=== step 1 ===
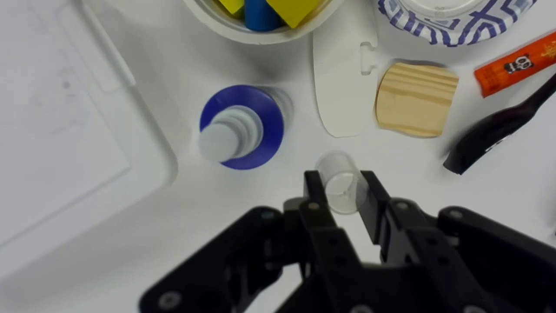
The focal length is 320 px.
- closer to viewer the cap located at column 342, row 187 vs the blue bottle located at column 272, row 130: cap
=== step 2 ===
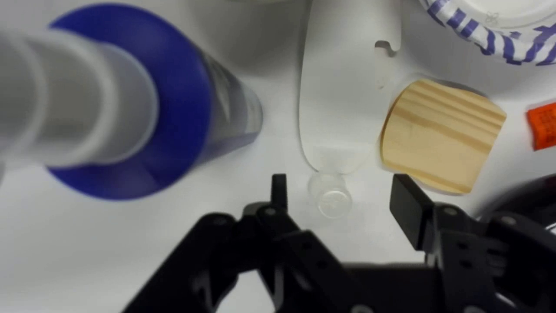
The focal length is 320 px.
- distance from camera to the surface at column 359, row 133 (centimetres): 21
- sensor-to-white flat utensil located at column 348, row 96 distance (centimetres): 21
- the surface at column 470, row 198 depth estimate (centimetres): 22
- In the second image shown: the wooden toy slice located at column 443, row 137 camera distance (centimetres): 21
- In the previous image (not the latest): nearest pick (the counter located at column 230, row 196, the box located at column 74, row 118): box
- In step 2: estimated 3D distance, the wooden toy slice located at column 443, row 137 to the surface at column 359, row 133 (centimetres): 5
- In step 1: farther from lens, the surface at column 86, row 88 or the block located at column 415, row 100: block located at column 415, row 100
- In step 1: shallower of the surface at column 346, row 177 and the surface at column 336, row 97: surface at column 346, row 177
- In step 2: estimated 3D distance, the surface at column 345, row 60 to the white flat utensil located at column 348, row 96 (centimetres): 2
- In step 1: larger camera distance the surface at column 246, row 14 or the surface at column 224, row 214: surface at column 224, row 214
